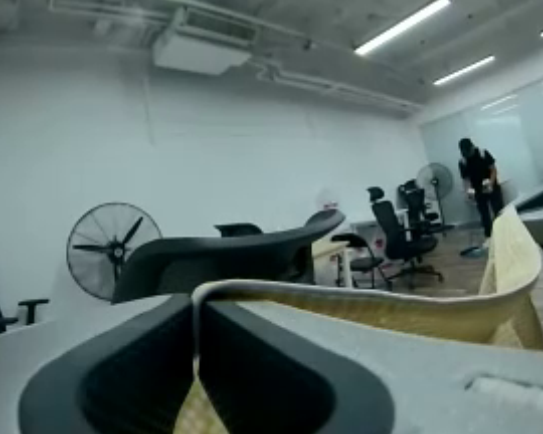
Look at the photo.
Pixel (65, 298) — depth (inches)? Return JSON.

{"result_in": 86.2}

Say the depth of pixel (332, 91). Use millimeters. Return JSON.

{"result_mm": 4487}

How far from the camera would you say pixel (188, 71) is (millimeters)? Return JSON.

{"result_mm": 3173}

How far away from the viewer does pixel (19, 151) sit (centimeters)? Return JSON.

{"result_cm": 195.4}

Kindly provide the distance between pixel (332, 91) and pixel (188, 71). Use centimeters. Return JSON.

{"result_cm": 235.8}

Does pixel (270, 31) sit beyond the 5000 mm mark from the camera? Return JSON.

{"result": false}

